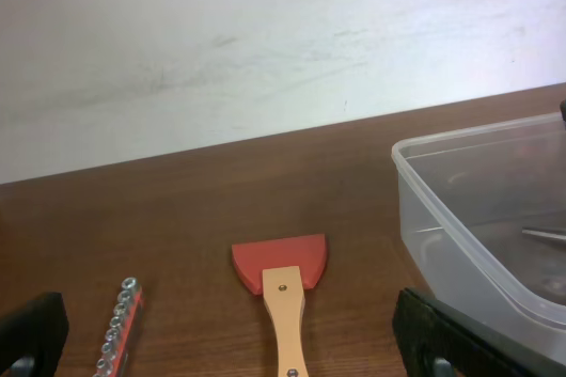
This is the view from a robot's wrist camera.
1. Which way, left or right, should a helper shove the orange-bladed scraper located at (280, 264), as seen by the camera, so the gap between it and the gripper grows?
right
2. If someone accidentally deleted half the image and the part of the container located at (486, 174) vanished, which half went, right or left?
right
